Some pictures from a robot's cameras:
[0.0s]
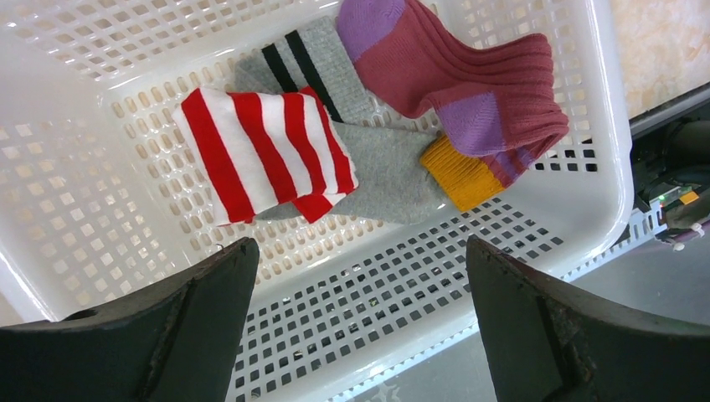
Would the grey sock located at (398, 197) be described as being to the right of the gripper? yes
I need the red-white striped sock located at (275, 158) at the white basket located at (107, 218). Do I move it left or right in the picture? left
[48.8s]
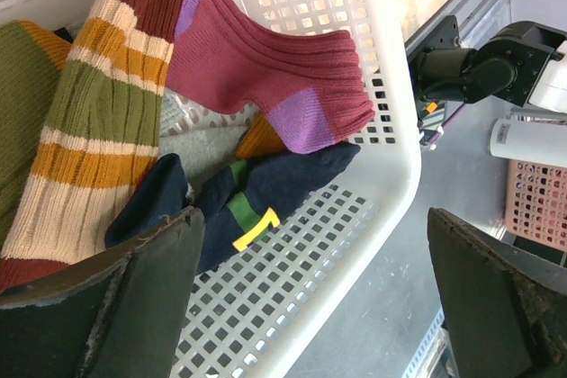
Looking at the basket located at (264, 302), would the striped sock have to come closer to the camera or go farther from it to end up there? farther
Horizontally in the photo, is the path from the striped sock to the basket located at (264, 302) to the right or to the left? right
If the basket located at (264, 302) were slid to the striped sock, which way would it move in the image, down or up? up
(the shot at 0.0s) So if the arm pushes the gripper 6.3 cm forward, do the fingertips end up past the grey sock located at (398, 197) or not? no
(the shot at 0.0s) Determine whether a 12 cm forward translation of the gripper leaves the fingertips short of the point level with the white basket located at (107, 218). no
